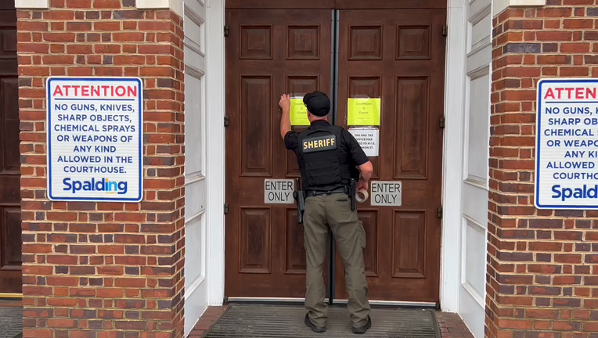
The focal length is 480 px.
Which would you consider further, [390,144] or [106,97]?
[390,144]

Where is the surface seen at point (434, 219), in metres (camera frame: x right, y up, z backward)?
(1.26, -0.47, -4.51)

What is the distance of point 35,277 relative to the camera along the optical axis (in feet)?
11.4

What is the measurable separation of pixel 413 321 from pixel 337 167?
1.54 m

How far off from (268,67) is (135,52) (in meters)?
1.43

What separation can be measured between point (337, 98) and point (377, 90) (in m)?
0.38

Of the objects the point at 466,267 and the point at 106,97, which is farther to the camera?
the point at 466,267

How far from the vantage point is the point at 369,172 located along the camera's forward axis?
13.0 ft

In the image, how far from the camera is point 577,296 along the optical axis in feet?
10.8

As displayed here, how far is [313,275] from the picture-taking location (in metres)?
4.05

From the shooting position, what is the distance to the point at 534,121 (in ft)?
10.7

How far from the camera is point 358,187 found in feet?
13.6

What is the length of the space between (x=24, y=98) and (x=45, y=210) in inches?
31.4

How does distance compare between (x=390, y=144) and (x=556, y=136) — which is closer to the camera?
(x=556, y=136)

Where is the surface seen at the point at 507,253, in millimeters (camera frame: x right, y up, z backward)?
(1424, -580, -3305)

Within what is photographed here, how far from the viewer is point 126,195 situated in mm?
3402

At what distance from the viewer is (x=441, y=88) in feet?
14.5

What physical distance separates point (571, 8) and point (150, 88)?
288 cm

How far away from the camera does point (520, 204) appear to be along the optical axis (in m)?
3.28

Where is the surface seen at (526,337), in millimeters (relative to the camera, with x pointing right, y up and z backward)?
(1569, -1164, -3340)

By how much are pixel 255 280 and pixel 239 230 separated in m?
0.51
